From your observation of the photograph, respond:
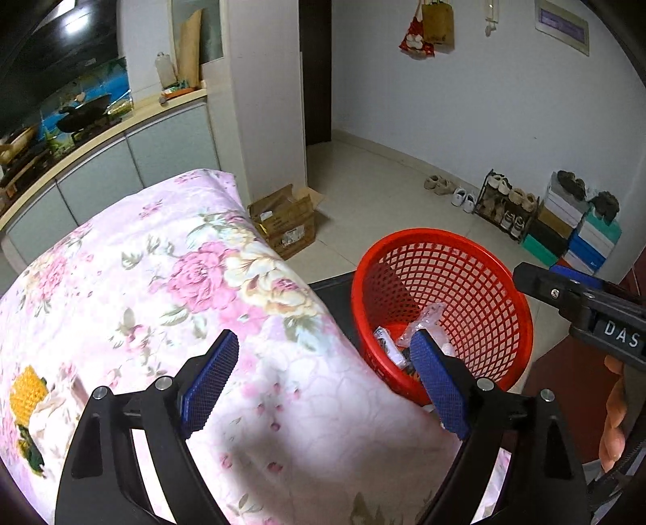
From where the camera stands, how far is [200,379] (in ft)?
0.244

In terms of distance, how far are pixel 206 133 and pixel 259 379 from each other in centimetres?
112.8

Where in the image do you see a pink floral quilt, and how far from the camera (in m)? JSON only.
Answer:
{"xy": [169, 290], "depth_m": 0.199}

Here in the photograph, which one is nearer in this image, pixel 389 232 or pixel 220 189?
pixel 220 189

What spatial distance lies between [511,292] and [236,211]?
35.0 cm

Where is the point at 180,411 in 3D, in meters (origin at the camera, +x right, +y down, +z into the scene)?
(-0.045, 0.046, 0.060)

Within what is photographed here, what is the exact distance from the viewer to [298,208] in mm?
1035

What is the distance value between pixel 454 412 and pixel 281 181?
1.128 metres

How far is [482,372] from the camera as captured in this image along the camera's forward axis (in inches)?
9.19

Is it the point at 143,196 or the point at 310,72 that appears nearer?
the point at 143,196

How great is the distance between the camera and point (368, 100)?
5.630 feet

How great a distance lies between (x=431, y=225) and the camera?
132.1 cm

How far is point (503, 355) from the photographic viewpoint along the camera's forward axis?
209 millimetres

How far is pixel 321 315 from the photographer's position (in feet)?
0.642

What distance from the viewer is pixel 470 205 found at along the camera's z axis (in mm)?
1398

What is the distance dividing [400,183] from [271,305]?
1680 mm

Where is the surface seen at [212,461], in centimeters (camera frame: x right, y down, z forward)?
(-7.0, 12.2, 11.1)

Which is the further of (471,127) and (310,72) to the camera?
(310,72)
